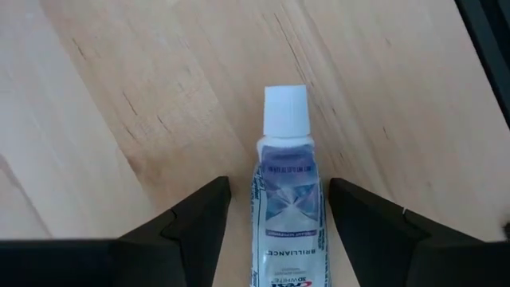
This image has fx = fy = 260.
<question>How far off is the small white soft-plastic toothpaste tube at pixel column 289, row 242 from the fingertips in each gripper direction?</question>
<answer>right by 0.0 in, down by 0.1 in, back by 1.1 in</answer>
